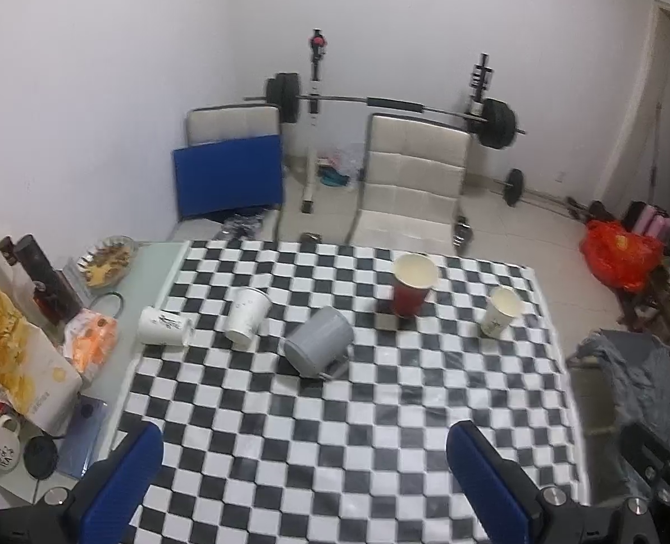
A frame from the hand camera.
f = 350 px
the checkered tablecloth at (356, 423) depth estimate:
535 mm
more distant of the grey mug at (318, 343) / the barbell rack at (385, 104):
the barbell rack
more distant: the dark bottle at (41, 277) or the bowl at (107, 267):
the bowl
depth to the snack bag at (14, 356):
398 mm
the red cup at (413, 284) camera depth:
623 mm
